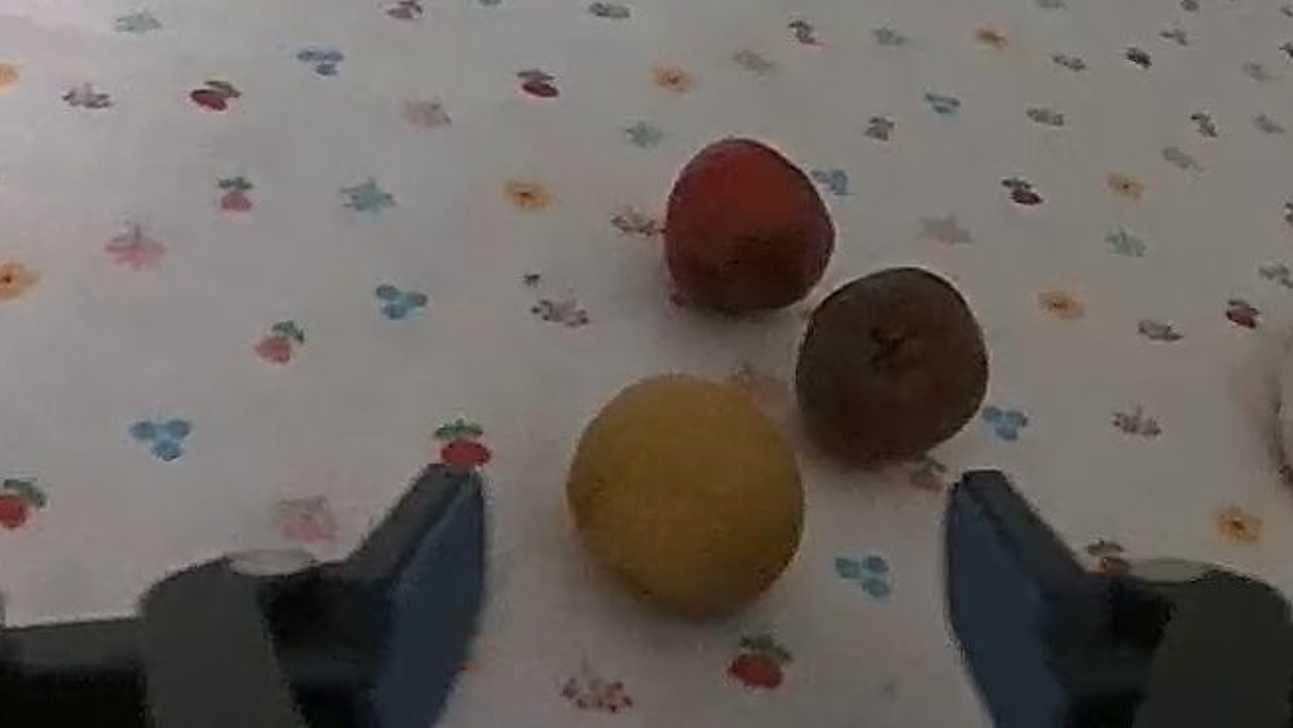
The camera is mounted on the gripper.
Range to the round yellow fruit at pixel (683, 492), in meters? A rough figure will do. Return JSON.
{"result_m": 0.16}
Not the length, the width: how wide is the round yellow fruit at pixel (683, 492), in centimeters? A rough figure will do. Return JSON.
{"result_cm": 3}
